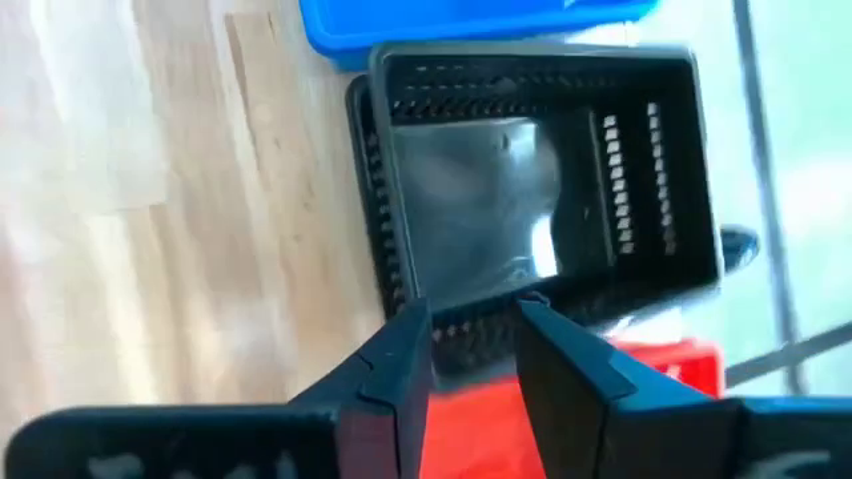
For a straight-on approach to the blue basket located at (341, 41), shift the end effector 1.7 inches left and 2.7 inches up.
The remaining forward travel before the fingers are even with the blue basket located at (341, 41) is 2.7 inches.
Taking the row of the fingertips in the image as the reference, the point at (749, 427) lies below it.
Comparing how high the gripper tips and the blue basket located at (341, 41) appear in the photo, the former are lower.
